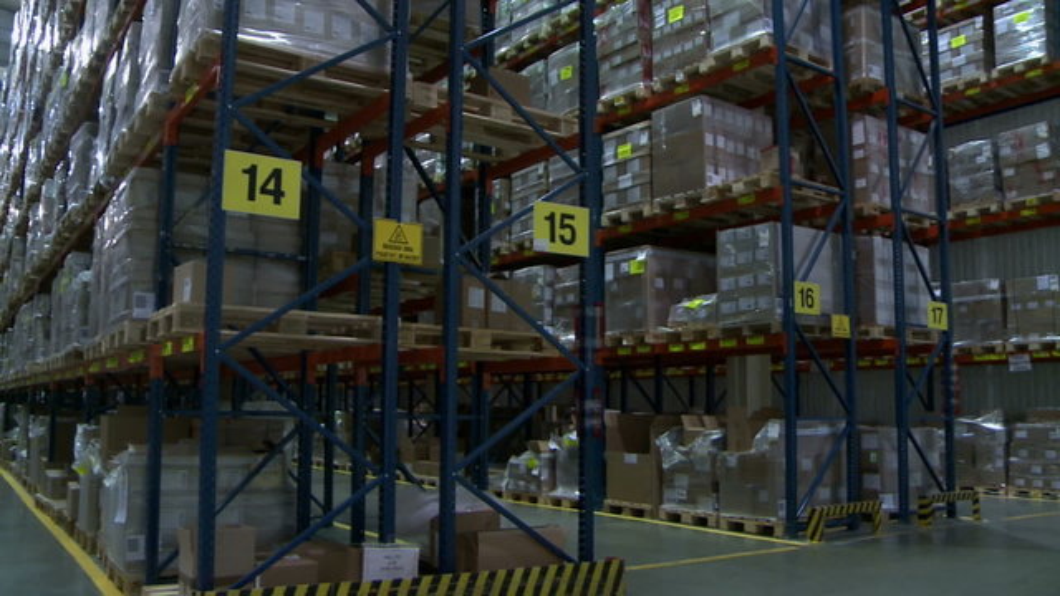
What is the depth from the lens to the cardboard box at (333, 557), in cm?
487.1
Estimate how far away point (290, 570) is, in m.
4.67
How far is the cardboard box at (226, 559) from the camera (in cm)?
471.1
